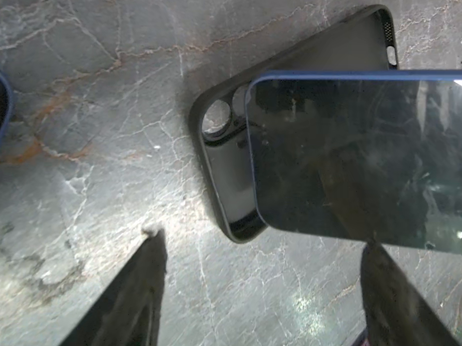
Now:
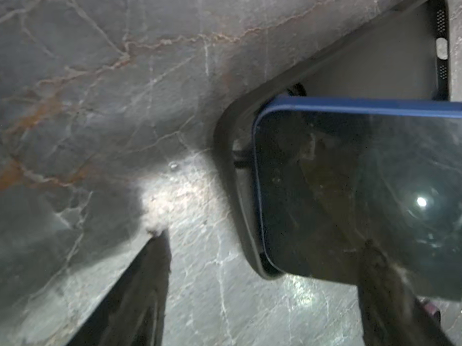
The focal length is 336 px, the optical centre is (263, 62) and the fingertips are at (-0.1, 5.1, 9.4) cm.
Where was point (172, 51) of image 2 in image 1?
[153, 58]
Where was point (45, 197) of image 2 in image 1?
[58, 168]
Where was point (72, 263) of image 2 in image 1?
[78, 222]
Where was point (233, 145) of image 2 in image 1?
[207, 128]
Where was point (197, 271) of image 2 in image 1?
[178, 238]
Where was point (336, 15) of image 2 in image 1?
[290, 29]
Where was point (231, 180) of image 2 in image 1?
[204, 161]
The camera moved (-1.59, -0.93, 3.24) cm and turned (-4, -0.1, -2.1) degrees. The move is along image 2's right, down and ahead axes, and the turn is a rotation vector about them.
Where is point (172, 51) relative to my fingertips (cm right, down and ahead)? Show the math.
Same point in image 1: (153, 58)
Lens distortion: small
With the camera's turn undone = (153, 58) rotated by (4, 0.1, 2.1) degrees = (154, 30)
Disparity in y = 30 − 51 = -21 px
Pixels from centre = 30 − 62 = -32 px
Depth = (focal length × move down − pixels from centre × move ahead) ÷ disparity = (336 × (-0.93) − (-32) × 3.24) ÷ (-21) = (-312.48 − (-103.68)) ÷ (-21) = -208.8 ÷ (-21) = 9.9 cm
Right of the camera = (x − centre x) × depth ÷ focal length = (172 − 263) × 9.9 ÷ 336 = -2.7 cm
Down from the camera = (y − centre y) × depth ÷ focal length = (51 − 62) × 9.9 ÷ 336 = -0.3 cm
From the fingertips = (right, down, depth) − fingertips = (-2.7, -0.3, 9.9) − (-0.1, 5.1, 9.4) = (-2.6, -5.4, 0.5) cm
If I closed now, would that point be between the fingertips? no
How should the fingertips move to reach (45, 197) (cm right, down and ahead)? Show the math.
Same point in image 1: (58, 168)
Lens distortion: small
With the camera's turn undone = (58, 168) rotated by (4, 0.1, 2.1) degrees = (59, 135)
Disparity in y = 135 − 197 = -62 px
Pixels from centre = 135 − 62 = 73 px
Depth = (focal length × move down − pixels from centre × move ahead) ÷ disparity = (336 × (-0.93) − 73 × 3.24) ÷ (-62) = (-312.48 − 236.52) ÷ (-62) = -549 ÷ (-62) = 8.9 cm
Right of the camera ≈ -5.8 cm
Down from the camera ≈ 3.3 cm
From the fingertips = (right, down, depth) − fingertips = (-5.8, 3.3, 8.9) − (-0.1, 5.1, 9.4) = (-5.7, -1.8, -0.5) cm
If I closed now, would that point be between the fingertips? no
